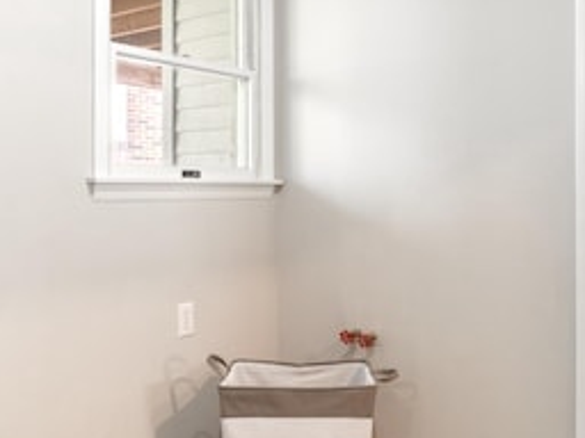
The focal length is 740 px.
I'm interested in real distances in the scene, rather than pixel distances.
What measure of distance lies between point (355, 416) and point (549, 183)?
1015 millimetres

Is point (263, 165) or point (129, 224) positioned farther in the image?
point (263, 165)

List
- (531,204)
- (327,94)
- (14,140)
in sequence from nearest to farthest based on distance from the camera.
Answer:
1. (14,140)
2. (531,204)
3. (327,94)

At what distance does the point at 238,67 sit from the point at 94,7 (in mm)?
790

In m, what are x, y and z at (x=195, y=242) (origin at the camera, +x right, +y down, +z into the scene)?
(-0.37, 0.09, 2.79)

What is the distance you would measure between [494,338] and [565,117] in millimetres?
803

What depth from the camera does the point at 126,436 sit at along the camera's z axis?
2.53m

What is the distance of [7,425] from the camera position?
215 cm

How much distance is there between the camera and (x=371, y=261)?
2941mm

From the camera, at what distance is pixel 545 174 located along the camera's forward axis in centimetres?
253

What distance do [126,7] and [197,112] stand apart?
0.51 meters

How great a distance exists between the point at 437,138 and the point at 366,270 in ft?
1.96

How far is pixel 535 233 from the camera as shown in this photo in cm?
255

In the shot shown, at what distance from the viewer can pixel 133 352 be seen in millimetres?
2554

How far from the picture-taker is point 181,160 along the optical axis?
2863mm

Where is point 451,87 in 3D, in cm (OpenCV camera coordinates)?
(58, -48, 271)

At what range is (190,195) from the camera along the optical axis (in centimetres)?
276

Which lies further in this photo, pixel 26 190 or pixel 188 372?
pixel 188 372

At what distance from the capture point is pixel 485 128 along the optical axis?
264 centimetres

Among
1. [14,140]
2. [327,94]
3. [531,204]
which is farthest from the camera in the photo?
[327,94]

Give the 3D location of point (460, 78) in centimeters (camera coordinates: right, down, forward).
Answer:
(60, -51, 269)

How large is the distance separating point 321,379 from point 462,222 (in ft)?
2.54

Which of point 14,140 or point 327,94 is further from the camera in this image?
point 327,94
